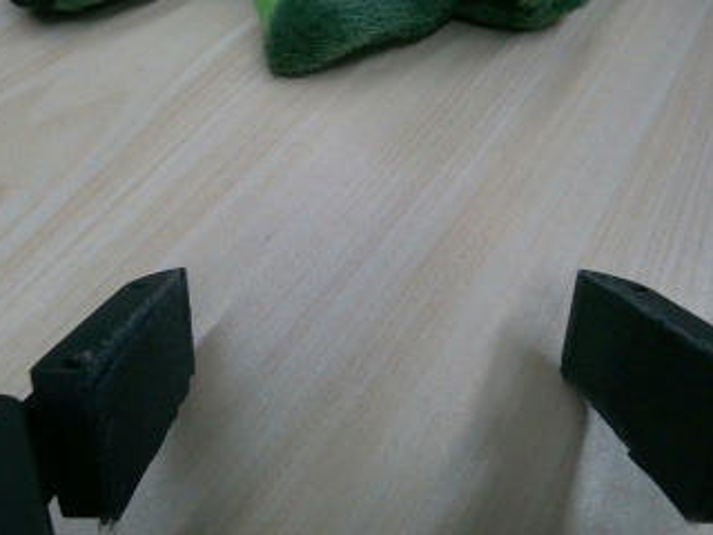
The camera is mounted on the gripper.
<question>Give the depth of pixel [466, 290] relative to the camera. No need to be exact.</question>
<answer>The camera is 11 cm from pixel [466, 290].</answer>
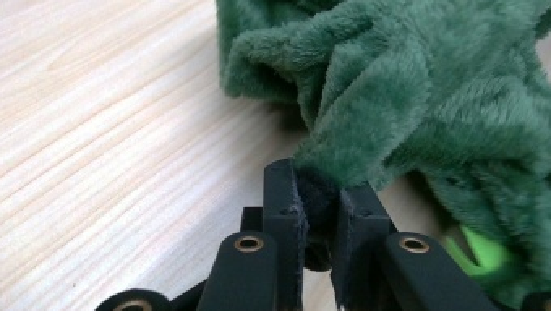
<question>Give the depth of pixel [439, 88] relative to the camera. No need to be exact.</question>
<answer>The camera is 11 cm from pixel [439, 88].</answer>
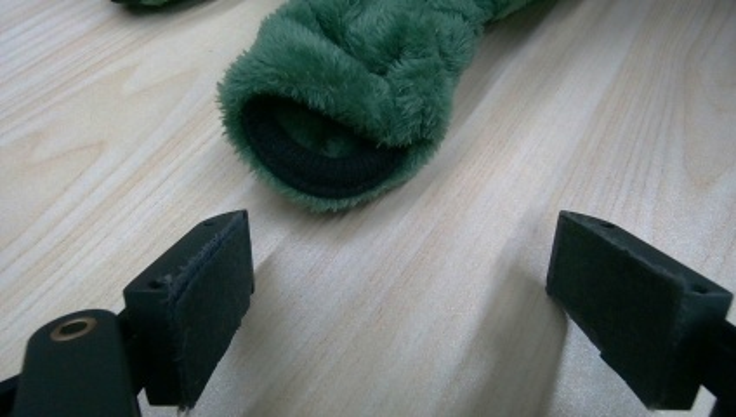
<question>Give the depth of pixel [410, 127] relative to the camera. No need to be exact.</question>
<answer>The camera is 10 cm from pixel [410, 127].</answer>
